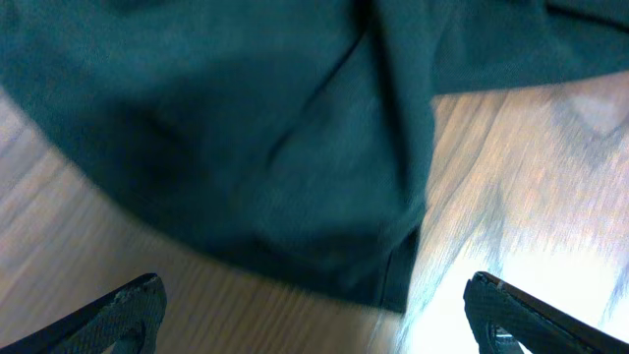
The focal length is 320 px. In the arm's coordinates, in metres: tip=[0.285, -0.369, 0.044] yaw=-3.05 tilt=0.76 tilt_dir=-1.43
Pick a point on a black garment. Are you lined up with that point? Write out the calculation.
Black garment: at (234, 108)
Going straight down, the gripper lands at: (319, 285)
Error right in the picture ≈ -0.043 m
Error up in the picture ≈ 0.082 m
Picture right, in the arm's axes = (cos(yaw), sin(yaw)) = (cos(-3.05), sin(-3.05)) = (-0.996, -0.091)
Picture up, in the arm's axes = (-sin(yaw), cos(yaw)) = (0.091, -0.996)
Move = error right × picture right + error up × picture up = -0.043 × (-0.996, -0.091) + 0.082 × (0.091, -0.996) = (0.050, -0.078) m
Target = tip + move = (0.285, -0.369) + (0.050, -0.078) = (0.335, -0.447) m
Distance to move = √(0.050² + (-0.078)²) = 0.093 m
Lined up (within 0.02 m)? 0.093 ≥ 0.02, so no
